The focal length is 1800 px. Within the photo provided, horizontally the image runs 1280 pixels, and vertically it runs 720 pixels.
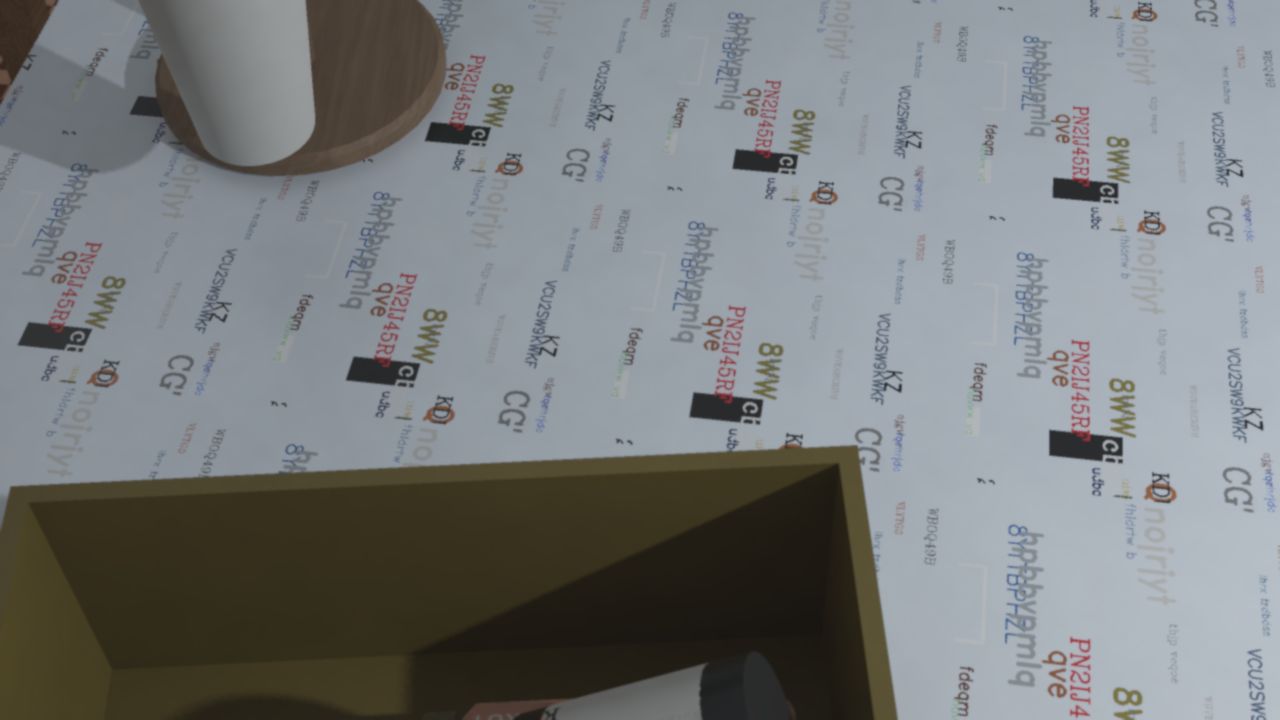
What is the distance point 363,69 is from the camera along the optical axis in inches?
36.63

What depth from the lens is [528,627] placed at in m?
0.710

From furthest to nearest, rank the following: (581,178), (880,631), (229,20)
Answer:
1. (581,178)
2. (229,20)
3. (880,631)

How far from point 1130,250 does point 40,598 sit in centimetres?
51.4

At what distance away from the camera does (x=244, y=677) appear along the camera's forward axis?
0.718 metres

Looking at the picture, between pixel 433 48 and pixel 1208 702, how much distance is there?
1.649 feet

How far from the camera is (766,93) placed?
93.2 centimetres

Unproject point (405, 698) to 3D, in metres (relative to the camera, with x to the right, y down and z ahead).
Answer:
(-0.093, 0.134, 0.710)

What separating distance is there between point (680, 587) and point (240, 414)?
234 mm

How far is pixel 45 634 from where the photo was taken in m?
0.643

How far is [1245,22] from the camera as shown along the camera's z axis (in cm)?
95.7

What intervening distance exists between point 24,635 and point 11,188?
349 mm

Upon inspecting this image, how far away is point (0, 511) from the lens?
77.6cm

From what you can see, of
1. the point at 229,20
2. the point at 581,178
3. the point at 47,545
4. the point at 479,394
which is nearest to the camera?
the point at 47,545

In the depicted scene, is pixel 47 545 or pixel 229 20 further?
pixel 229 20

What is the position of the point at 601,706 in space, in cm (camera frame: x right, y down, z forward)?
(-1.2, 11.1, 57.5)

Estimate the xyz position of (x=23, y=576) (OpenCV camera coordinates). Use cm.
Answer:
(-21.3, 7.5, 62.3)

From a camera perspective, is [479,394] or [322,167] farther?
[322,167]

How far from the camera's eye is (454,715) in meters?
0.646

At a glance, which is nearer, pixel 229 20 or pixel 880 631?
pixel 880 631

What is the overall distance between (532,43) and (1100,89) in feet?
0.978

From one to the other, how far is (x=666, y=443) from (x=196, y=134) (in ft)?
0.984

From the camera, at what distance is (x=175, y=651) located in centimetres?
71.3
